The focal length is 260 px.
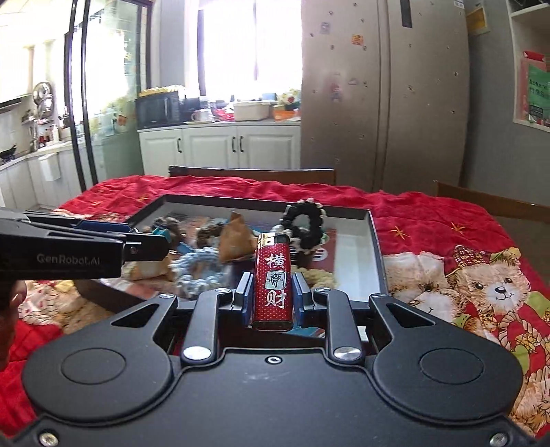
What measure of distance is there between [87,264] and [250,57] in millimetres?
2244

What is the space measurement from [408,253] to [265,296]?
23.7 centimetres

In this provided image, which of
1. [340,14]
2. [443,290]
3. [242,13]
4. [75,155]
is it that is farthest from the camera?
[242,13]

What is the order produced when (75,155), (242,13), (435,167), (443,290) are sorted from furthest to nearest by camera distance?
(242,13) > (75,155) > (435,167) > (443,290)

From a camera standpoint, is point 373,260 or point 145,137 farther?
point 145,137

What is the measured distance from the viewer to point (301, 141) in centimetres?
127.1

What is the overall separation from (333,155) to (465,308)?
3.765 ft

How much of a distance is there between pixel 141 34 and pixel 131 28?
0.126 metres

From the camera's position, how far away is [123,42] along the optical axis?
156.9 cm

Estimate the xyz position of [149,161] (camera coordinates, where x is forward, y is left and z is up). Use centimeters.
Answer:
(194.2, 103.9, 46.4)

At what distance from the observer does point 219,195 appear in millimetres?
470

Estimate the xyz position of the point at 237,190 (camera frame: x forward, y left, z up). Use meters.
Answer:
(0.492, 0.069, 0.051)

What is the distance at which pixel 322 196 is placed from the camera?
461mm

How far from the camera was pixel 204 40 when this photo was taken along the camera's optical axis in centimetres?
186.2

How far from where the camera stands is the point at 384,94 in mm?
1065

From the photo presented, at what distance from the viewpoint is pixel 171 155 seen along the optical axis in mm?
1872

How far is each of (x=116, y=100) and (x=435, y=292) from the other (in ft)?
7.709

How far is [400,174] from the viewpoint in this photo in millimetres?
1208

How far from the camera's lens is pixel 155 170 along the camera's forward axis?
196.6 cm

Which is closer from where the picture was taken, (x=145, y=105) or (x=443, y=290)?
(x=443, y=290)

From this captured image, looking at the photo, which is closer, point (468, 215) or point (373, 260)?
point (373, 260)

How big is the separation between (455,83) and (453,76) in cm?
3.4

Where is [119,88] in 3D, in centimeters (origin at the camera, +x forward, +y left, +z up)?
(169.3, 131.8, 109.7)
